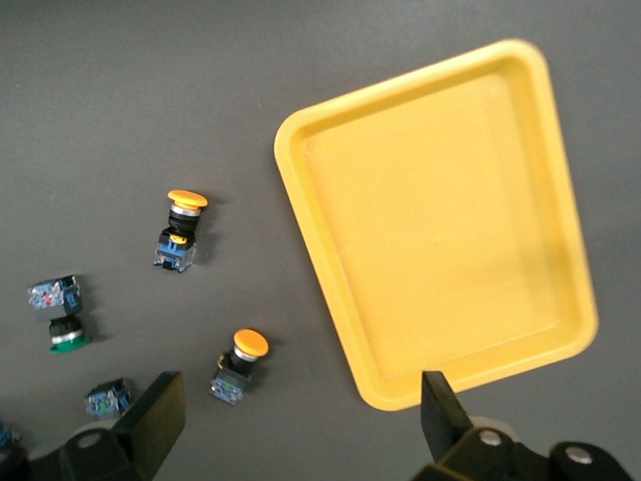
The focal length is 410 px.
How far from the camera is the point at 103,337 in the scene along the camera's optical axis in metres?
0.460

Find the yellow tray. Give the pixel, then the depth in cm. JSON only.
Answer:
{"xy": [435, 219], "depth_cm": 42.8}

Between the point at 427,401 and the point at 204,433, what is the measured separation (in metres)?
0.430

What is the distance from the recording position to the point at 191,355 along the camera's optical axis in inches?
18.34

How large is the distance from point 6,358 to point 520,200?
60.2cm

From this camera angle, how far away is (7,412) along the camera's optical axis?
1.571 ft

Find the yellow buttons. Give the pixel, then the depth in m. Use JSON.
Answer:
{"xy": [179, 232], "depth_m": 0.407}

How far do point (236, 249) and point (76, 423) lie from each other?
0.971 ft

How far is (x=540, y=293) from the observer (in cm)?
44.7

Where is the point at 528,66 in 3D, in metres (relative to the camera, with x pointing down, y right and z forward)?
(-0.161, 0.192, 0.372)

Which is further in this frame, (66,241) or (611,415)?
(611,415)

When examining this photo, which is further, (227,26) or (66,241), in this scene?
(66,241)

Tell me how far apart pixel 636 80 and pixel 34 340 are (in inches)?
27.64

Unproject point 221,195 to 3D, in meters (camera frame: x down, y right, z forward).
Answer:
(-0.047, -0.104, 0.426)

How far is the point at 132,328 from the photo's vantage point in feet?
1.502

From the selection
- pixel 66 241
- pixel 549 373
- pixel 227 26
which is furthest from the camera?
pixel 549 373

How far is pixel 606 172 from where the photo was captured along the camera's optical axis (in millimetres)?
421

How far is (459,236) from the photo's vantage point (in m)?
0.432

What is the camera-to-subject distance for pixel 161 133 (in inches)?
16.24
